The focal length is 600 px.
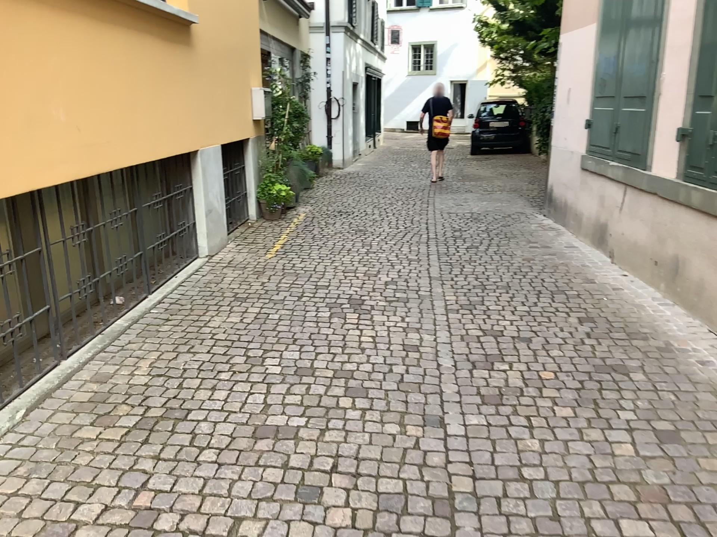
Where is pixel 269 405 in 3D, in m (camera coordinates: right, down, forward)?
(-0.41, 0.67, 2.93)

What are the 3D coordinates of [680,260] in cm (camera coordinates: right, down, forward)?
(230, -6, 418)

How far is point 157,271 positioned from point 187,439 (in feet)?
7.18

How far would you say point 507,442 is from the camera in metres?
2.64

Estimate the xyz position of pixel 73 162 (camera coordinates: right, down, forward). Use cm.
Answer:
(-149, -57, 318)

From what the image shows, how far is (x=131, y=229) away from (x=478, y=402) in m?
2.61

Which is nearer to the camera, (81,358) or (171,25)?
(81,358)

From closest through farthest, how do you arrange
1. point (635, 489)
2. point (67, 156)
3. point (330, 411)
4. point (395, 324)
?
point (635, 489)
point (330, 411)
point (67, 156)
point (395, 324)

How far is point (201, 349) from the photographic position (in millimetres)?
3551

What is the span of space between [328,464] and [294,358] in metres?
1.06

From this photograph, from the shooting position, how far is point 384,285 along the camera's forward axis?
485 centimetres

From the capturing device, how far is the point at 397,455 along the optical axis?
2.55 m

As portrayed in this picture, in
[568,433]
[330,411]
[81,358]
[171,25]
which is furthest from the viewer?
[171,25]

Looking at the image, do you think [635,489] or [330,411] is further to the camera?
[330,411]

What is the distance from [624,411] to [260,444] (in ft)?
5.67

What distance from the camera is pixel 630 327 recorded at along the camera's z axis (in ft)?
12.8

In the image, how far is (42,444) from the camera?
2559mm

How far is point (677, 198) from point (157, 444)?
3.80 metres

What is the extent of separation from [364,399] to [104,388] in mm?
1336

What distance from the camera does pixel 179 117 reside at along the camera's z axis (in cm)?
478

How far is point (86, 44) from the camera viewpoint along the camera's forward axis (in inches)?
129

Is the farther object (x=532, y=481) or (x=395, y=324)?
(x=395, y=324)

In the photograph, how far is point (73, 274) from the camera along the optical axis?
11.4 ft
